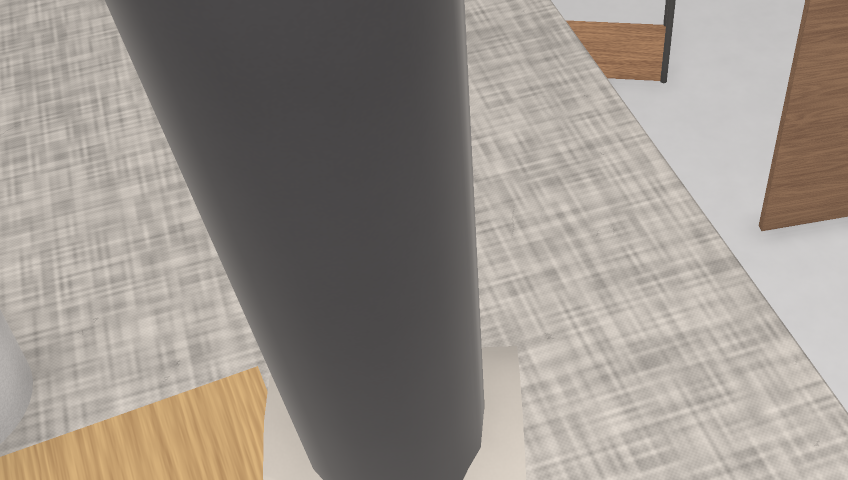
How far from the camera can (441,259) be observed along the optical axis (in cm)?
20.1

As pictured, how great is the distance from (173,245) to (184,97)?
47.3cm

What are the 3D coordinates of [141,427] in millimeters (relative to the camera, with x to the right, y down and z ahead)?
(-134, 89, 526)

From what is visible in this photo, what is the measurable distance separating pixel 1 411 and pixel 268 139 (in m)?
0.416

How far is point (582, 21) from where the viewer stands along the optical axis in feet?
7.524

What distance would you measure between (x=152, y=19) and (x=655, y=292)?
456 mm

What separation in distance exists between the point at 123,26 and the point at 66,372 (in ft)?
1.437

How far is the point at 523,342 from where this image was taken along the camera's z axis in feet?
1.797

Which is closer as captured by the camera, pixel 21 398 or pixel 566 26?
pixel 21 398

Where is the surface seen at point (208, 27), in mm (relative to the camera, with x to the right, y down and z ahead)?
(-26, -26, 136)

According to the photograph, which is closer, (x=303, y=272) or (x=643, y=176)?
(x=303, y=272)

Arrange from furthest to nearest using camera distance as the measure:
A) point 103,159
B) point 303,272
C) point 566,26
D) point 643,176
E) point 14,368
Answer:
point 566,26 > point 103,159 > point 643,176 > point 14,368 > point 303,272

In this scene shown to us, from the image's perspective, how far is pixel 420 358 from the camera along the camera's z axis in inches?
8.88

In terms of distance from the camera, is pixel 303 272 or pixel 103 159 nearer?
pixel 303 272

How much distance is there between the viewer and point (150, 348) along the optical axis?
1.841ft

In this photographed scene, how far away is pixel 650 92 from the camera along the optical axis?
7.023ft

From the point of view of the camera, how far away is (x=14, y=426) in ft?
1.742

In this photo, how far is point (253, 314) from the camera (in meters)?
0.218

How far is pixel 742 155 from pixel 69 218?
157.5 cm

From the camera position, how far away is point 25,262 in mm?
611

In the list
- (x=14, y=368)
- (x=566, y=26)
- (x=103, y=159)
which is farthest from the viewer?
(x=566, y=26)

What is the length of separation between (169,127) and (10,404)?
401 mm

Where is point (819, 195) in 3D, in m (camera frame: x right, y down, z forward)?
(0.648, -0.073, 1.820)
